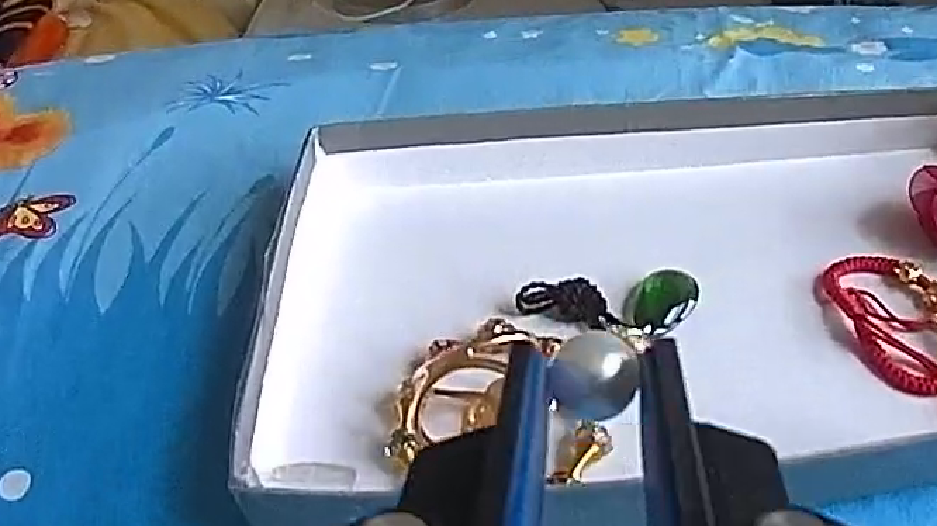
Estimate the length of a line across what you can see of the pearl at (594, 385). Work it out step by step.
True span ≈ 1.3 cm
Edge pixels: (594, 331), (594, 419)
Span in pixels = 419 − 331 = 88 px
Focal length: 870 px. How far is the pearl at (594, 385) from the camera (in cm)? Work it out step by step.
Distance from the camera = focal length × true span / span in pixels = 870 × 1.3 / 88 = 12.9 cm
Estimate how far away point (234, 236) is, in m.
0.32
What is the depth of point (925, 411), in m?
0.26
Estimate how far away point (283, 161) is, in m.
0.36
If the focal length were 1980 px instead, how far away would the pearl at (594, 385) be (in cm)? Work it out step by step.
Distance from the camera = focal length × true span / span in pixels = 1980 × 1.3 / 88 = 29.2 cm
